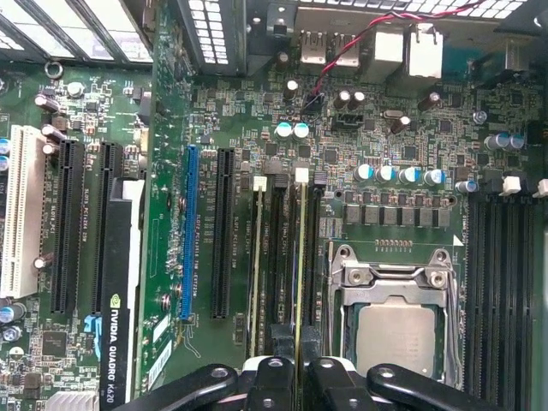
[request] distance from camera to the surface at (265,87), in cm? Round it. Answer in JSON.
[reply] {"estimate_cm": 19}
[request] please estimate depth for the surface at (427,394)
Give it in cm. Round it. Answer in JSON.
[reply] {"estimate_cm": 9}
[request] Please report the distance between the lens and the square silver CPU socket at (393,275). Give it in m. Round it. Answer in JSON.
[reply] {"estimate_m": 0.19}
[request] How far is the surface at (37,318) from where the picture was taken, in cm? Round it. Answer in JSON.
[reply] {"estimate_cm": 18}
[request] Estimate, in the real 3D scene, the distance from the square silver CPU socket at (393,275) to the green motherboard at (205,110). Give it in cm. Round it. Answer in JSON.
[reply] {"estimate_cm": 14}
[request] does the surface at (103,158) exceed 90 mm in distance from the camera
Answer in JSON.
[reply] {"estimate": true}
